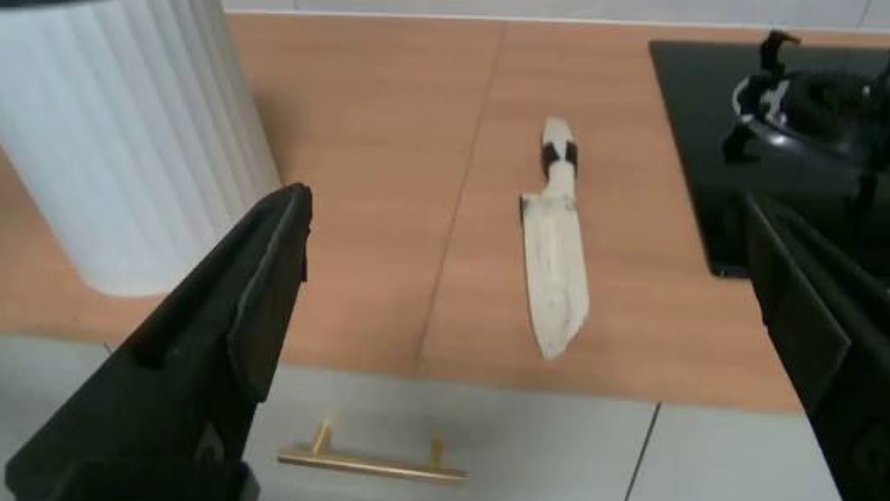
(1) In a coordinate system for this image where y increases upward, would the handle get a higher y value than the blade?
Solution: yes
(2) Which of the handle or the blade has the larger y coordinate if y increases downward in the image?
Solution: the blade
